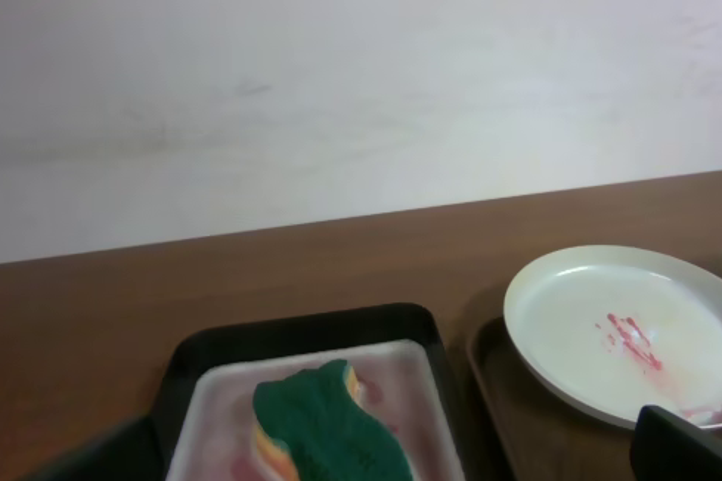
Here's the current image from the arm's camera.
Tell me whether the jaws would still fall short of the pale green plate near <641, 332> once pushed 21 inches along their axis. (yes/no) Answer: No
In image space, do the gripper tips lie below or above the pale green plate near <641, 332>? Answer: Below
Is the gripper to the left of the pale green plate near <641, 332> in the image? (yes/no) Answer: Yes
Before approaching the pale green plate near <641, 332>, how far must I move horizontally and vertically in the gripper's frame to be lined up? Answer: Right 7.2 inches, down 5.2 inches
